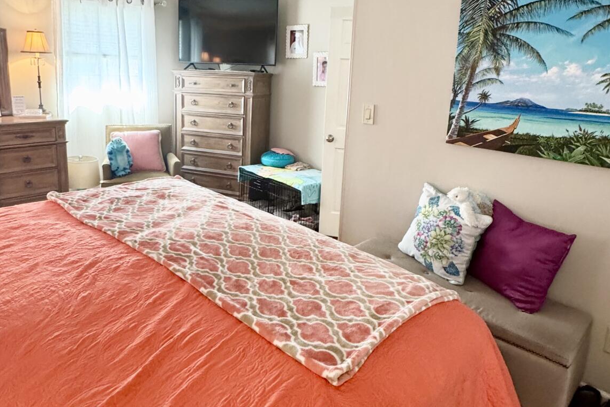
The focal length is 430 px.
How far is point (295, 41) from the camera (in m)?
4.689
